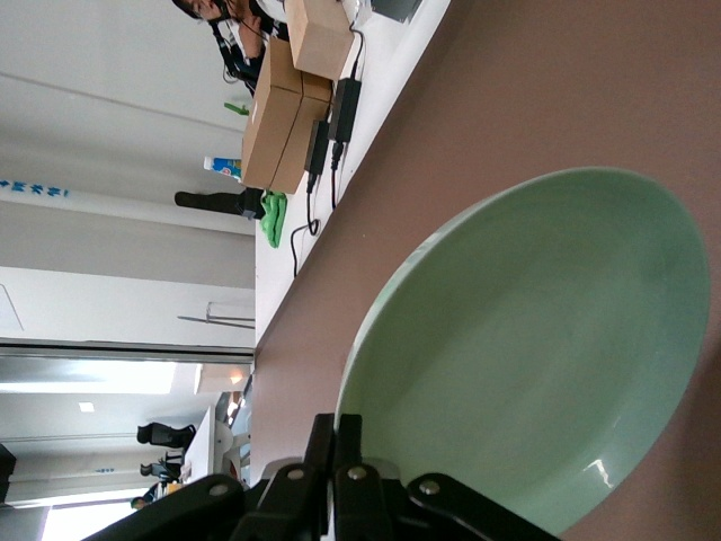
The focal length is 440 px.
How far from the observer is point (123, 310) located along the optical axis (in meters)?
2.77

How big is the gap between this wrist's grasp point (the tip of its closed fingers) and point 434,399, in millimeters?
45

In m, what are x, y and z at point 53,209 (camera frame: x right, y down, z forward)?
(-1.871, -0.399, 2.607)

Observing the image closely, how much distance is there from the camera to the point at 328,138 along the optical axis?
31.62 inches

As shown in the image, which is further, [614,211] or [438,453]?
[438,453]

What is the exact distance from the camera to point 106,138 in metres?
2.56

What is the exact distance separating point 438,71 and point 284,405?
2.374ft

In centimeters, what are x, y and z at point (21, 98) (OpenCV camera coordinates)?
(-185.4, -95.7, 234.9)

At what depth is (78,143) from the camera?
2564mm

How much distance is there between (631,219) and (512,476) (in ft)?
0.42

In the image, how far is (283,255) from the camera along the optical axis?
1.12 m

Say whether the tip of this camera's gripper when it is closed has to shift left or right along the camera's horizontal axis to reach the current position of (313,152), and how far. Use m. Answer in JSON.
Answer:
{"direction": "left", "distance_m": 0.092}

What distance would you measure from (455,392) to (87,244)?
2949mm

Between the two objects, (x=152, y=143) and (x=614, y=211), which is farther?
(x=152, y=143)

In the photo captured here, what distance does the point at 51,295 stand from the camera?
2589 mm

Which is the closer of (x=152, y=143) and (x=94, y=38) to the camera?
(x=94, y=38)

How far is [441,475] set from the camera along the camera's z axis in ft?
0.37

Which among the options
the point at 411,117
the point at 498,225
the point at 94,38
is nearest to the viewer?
the point at 498,225

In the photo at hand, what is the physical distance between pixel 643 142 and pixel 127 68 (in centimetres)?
268.4

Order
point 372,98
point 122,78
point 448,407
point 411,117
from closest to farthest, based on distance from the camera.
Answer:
1. point 448,407
2. point 411,117
3. point 372,98
4. point 122,78

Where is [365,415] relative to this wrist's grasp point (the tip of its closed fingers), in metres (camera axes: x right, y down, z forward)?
(0.011, -0.008, 0.004)

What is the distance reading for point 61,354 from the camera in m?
1.11

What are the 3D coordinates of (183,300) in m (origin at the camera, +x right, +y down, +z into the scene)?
(-1.152, 0.159, 2.773)

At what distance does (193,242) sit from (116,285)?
20.51 inches

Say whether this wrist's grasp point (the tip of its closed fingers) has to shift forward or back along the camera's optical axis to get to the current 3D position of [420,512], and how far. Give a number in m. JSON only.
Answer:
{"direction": "back", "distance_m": 0.060}

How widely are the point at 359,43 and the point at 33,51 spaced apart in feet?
7.47

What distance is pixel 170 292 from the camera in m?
2.71
